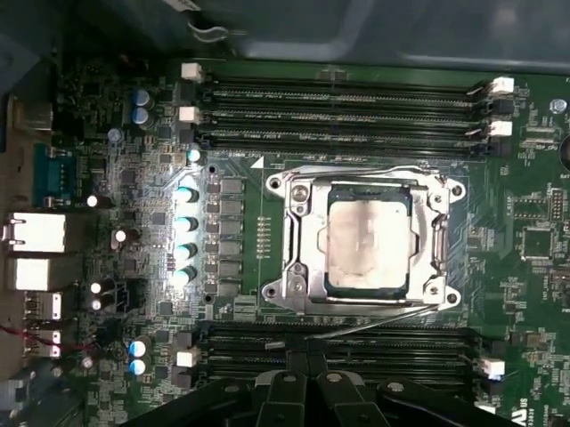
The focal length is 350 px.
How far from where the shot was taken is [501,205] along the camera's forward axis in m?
0.18

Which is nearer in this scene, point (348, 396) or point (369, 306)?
point (348, 396)

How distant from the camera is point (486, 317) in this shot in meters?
0.19

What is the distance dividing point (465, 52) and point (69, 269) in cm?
21.8

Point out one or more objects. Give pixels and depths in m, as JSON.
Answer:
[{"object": "cpu", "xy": [367, 241], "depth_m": 0.176}, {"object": "motherboard", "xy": [117, 116], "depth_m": 0.181}]

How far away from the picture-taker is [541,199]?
0.19m

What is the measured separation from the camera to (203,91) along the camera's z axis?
0.17m

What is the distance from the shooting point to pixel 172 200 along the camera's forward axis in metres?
0.18

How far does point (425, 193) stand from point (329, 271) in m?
0.06

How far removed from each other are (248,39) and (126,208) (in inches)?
4.12

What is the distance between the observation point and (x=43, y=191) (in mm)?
170

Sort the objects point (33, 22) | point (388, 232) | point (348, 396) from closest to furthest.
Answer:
1. point (348, 396)
2. point (33, 22)
3. point (388, 232)

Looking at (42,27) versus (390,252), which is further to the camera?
(390,252)

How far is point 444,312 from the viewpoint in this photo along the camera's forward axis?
0.19 meters

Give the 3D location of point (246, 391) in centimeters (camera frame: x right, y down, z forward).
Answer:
(-1.1, 4.9, 10.0)

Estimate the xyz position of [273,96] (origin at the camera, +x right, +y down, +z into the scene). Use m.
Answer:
(-0.005, -0.063, 0.180)

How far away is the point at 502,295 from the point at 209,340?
6.13 inches

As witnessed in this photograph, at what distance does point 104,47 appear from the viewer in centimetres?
17.2
